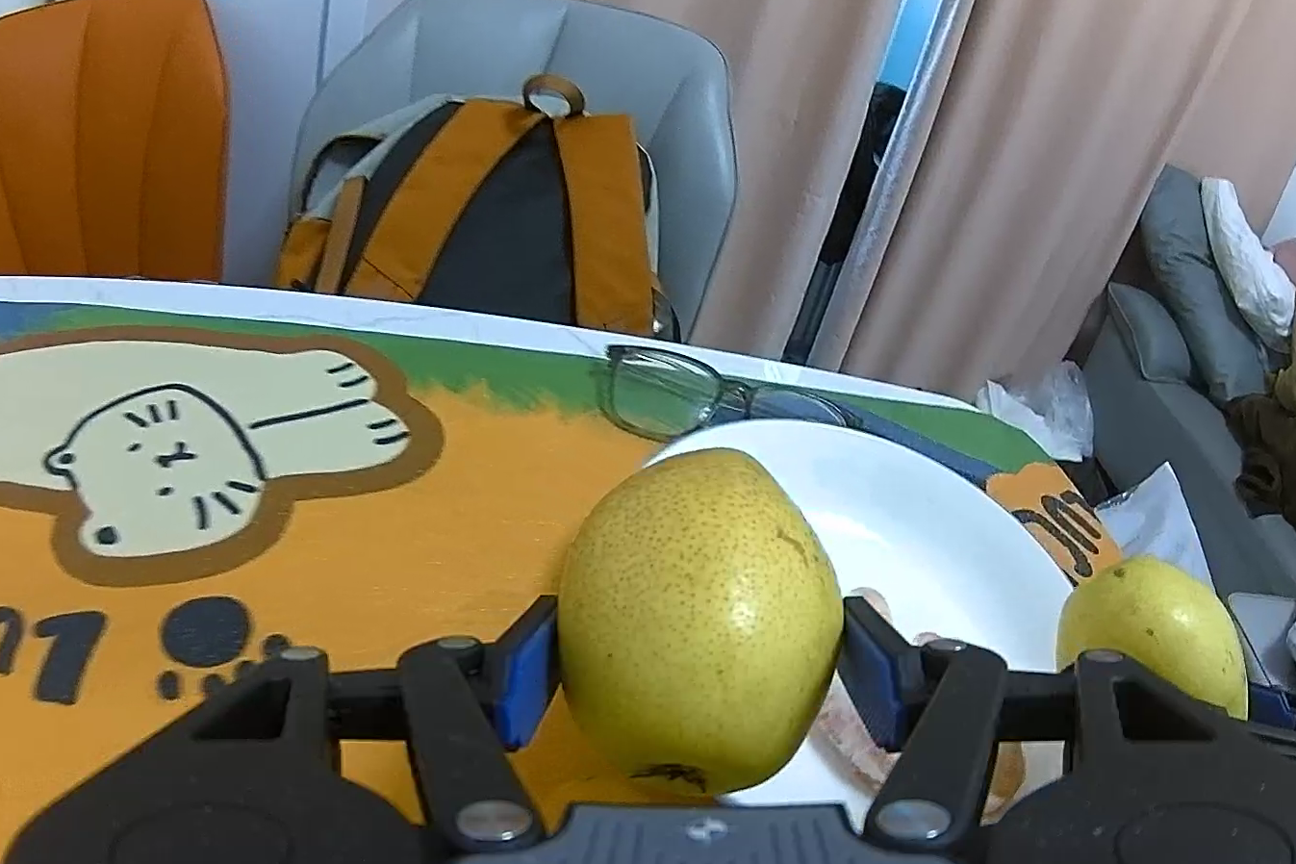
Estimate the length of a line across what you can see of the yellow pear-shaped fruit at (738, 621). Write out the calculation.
Real size ≈ 5.2 cm
Edges: (558, 621), (842, 621)
Apparent size = 842 - 558 = 284 px
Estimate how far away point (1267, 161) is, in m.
1.608
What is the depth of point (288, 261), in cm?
57.1
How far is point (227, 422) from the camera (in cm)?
28.0
